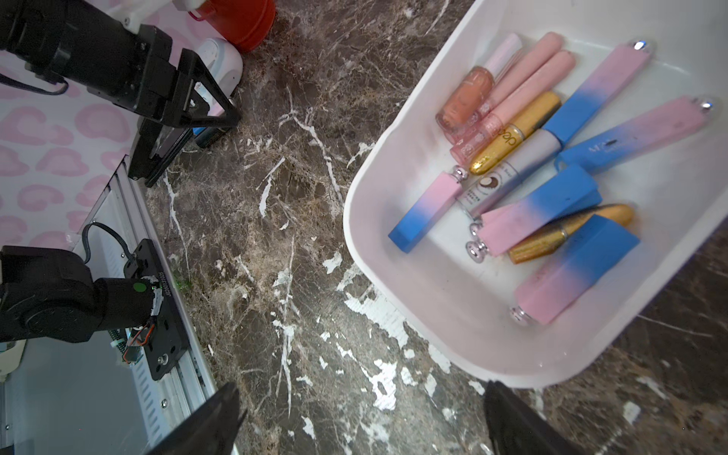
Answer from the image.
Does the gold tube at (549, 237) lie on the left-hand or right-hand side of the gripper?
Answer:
right
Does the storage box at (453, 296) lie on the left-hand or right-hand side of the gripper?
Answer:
right
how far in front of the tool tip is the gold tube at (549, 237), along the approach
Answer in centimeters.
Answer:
9
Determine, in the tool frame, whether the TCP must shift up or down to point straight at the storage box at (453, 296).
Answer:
down
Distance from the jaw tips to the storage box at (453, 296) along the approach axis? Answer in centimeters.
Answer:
10
